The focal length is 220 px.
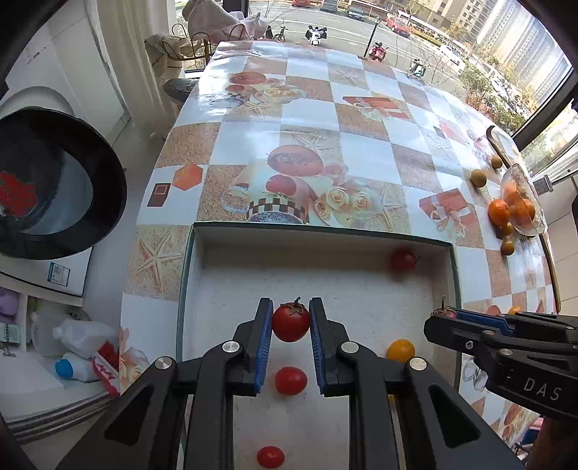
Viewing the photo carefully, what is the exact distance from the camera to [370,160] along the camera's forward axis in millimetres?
216

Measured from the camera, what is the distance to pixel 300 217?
186 millimetres

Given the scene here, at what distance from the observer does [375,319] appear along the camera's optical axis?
0.531ft

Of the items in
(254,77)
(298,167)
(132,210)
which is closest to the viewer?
(298,167)

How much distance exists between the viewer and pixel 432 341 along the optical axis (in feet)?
0.374

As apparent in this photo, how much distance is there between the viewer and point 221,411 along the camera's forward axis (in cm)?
4.8

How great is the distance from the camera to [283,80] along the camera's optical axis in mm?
251

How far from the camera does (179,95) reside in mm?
608

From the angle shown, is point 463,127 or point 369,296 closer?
point 369,296

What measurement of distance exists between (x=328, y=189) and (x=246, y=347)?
0.514 ft

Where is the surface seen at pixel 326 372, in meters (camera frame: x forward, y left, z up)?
(0.070, -0.013, -0.045)

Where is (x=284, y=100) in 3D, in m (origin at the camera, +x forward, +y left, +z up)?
(0.234, 0.009, 0.182)

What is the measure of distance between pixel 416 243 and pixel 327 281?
80 millimetres

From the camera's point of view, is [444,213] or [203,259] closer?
[203,259]

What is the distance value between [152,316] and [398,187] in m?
0.260

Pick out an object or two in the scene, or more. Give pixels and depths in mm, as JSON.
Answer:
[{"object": "red tomato", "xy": [291, 323], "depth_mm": 108}, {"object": "shallow white box", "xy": [325, 239], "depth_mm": 158}]

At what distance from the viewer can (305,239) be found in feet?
0.518

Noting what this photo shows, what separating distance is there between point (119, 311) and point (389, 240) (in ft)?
2.795
